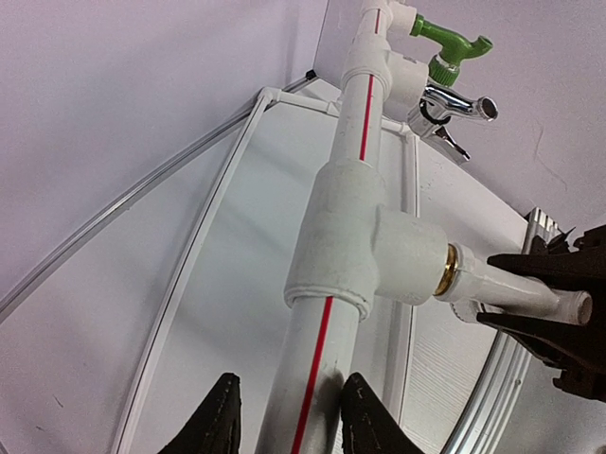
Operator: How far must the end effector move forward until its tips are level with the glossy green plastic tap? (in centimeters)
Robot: About 29.7cm.
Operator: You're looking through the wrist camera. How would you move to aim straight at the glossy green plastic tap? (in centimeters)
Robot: 18.6cm right, 13.7cm up.
